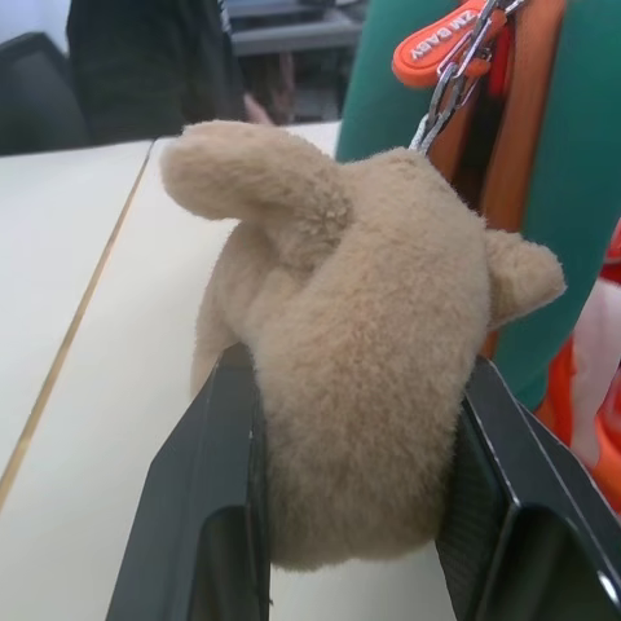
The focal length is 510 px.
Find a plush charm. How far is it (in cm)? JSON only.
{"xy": [357, 375], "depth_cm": 6.7}
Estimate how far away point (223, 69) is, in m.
0.894
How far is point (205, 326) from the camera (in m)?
0.109
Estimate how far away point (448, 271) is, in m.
0.075
